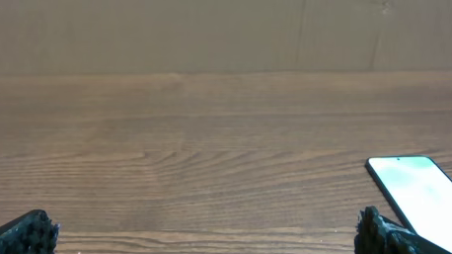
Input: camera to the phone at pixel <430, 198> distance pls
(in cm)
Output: 31.9 centimetres.
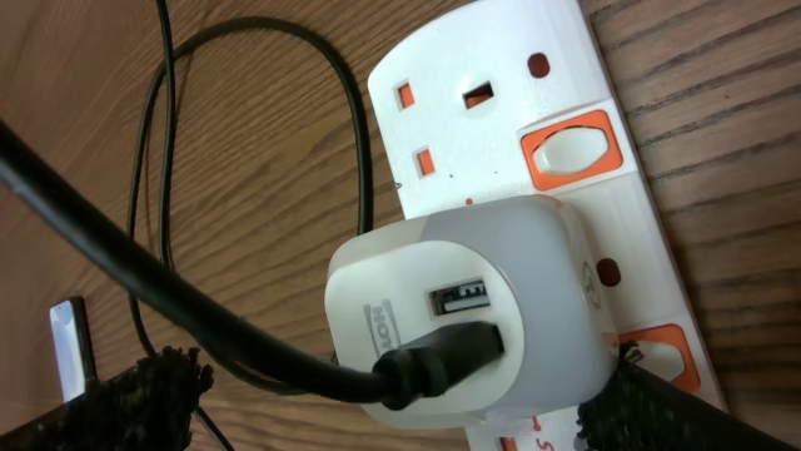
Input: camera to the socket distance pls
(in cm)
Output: 10.8 centimetres.
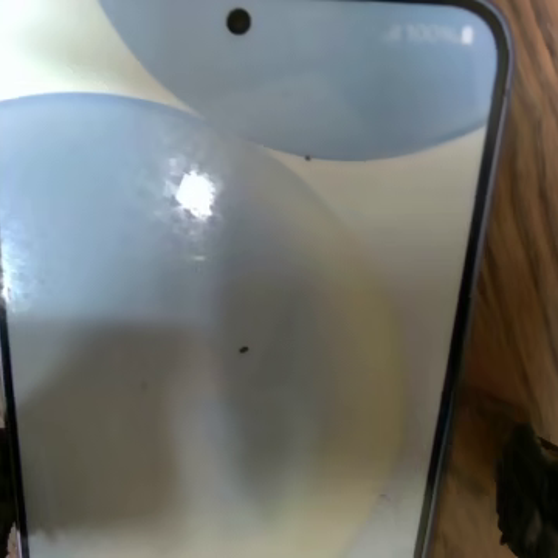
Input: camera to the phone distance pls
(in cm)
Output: 8.6 centimetres.
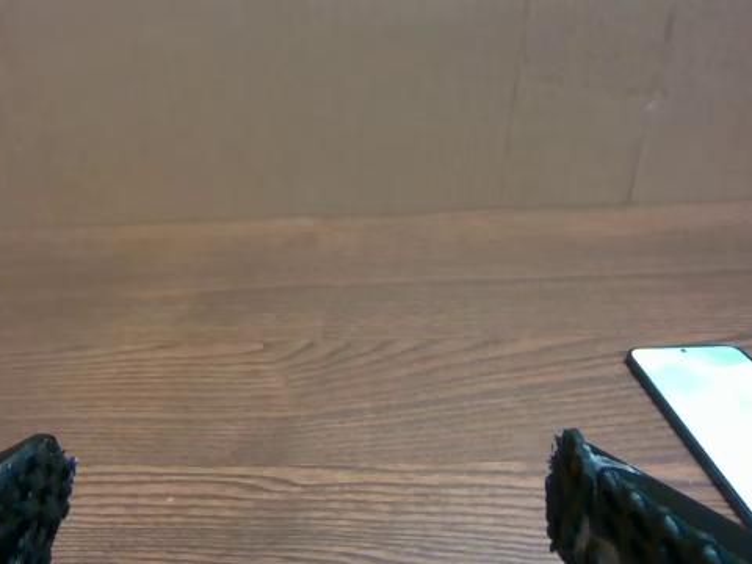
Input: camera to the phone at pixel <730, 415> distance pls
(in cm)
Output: 30.2 centimetres.
